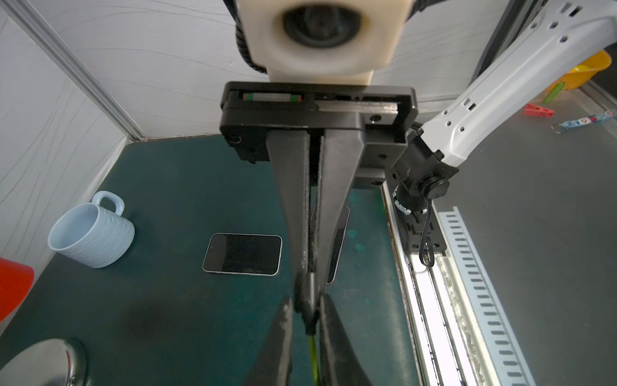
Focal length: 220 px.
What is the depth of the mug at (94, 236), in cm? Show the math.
True size: about 12.3 cm
Opposite edges: (75, 207), (111, 263)
Apparent size = sqrt((111 - 75)^2 + (263 - 207)^2) = 67 px
Depth = focal length * true size / apparent size = 220 * 12.3 / 67 = 40.4 cm
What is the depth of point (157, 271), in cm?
42.2
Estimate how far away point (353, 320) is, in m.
0.340
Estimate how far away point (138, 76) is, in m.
0.567
